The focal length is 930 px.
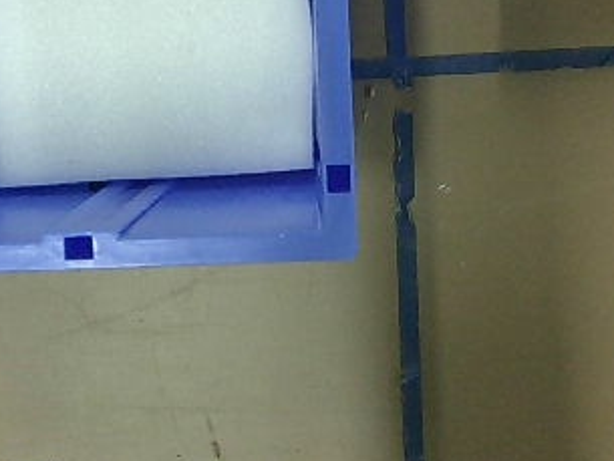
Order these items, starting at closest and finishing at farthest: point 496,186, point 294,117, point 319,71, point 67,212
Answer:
point 319,71 < point 67,212 < point 294,117 < point 496,186

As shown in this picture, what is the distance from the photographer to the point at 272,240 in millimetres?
335

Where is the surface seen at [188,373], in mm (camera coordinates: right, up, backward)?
(-62, -74, -488)

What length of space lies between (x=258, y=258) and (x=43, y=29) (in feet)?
0.56

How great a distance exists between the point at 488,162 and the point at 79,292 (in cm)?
21.8

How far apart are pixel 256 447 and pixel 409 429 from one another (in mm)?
80

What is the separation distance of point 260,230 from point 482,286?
173 millimetres

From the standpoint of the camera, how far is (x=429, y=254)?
475mm

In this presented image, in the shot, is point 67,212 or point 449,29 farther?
point 449,29

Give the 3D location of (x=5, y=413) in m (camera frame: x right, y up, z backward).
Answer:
(-0.159, -0.096, -0.494)

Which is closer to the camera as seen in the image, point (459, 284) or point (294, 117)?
point (294, 117)

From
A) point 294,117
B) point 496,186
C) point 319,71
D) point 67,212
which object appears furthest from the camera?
point 496,186

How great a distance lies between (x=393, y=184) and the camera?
46.9cm

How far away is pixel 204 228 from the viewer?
0.35 metres

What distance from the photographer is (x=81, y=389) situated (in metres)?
0.49

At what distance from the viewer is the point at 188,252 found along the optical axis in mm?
335

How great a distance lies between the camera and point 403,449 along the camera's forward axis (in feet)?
1.62

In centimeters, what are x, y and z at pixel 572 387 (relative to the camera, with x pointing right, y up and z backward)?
(13.4, -7.9, -48.7)

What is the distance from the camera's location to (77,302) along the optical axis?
0.48m

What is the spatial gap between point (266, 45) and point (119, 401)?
0.20m

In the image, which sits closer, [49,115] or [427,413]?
[49,115]

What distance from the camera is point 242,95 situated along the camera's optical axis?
42.7 cm

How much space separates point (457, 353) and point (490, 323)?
0.074 feet
